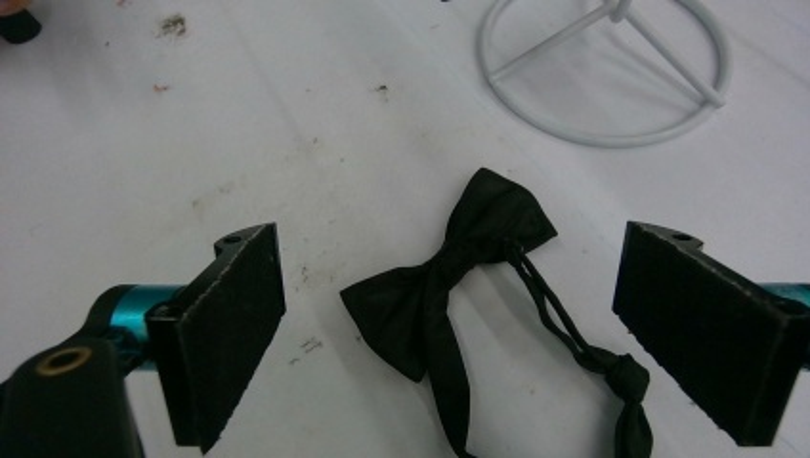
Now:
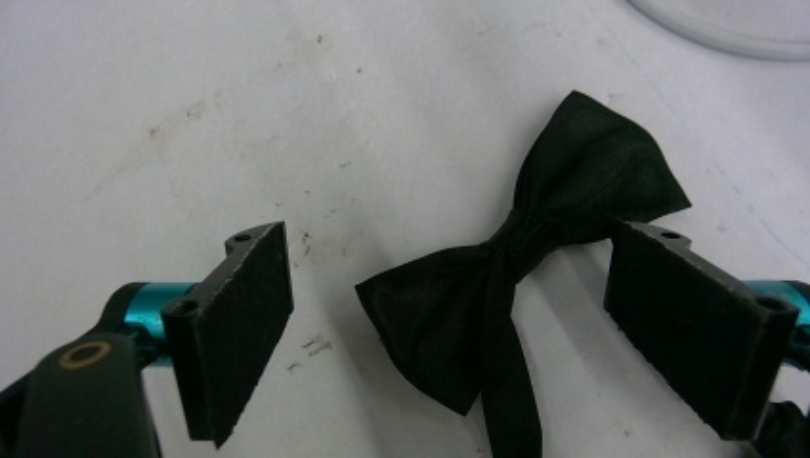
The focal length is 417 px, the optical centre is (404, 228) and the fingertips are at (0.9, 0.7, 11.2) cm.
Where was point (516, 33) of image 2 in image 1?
[446, 134]
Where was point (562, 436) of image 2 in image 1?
[487, 395]
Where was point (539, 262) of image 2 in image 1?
[463, 275]
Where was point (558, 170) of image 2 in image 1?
[473, 216]
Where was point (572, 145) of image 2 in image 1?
[482, 200]
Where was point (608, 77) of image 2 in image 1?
[506, 159]
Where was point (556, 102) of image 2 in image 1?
[471, 174]
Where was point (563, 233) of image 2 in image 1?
[476, 255]
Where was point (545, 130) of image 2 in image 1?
[464, 192]
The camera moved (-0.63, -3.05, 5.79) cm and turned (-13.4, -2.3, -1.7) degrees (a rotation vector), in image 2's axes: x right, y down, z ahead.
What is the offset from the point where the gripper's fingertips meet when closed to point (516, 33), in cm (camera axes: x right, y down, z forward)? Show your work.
Same point in image 1: (446, 134)
Lens distortion: small
With the camera's turn undone = (446, 134) rotated by (13.4, 2.3, 1.7) degrees = (472, 25)
Parallax in x = 472 - 516 = -44 px
Pixels from centre = 472 - 404 = 68 px
Depth = (focal length * move right - pixels from centre * move ahead) / parallax = (417 * (-0.63) - 68 * 5.79) / (-44) = (-262.71 - 393.72) / (-44) = -656.43 / (-44) = 14.9 cm
Right of the camera = (x - centre x) * depth / focal length = (516 - 404) * 14.9 / 417 = 4.0 cm
Down from the camera = (y - centre y) * depth / focal length = (33 - 228) * 14.9 / 417 = -7.0 cm
From the fingertips = (right, down, depth) - fingertips = (4.0, -7.0, 14.9) - (0.9, 0.7, 11.2) = (3.1, -7.7, 3.7) cm
Between the fingers? no
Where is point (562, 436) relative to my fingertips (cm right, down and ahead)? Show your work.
Same point in image 1: (487, 395)
Lens distortion: small
With the camera's turn undone = (487, 395) rotated by (13.4, 2.3, 1.7) degrees = (496, 293)
Parallax in y = 293 - 436 = -143 px
Pixels from centre = 293 - 228 = 65 px
Depth = (focal length * move down - pixels from centre * move ahead) / parallax = (417 * (-3.05) - 65 * 5.79) / (-143) = (-1271.85 - 376.35) / (-143) = -1648.2 / (-143) = 11.5 cm
Right of the camera = (x - centre x) * depth / focal length = (562 - 404) * 11.5 / 417 = 4.4 cm
Down from the camera = (y - centre y) * depth / focal length = (436 - 228) * 11.5 / 417 = 5.7 cm
From the fingertips = (right, down, depth) - fingertips = (4.4, 5.7, 11.5) - (0.9, 0.7, 11.2) = (3.5, 5.0, 0.3) cm
Between the fingers? no
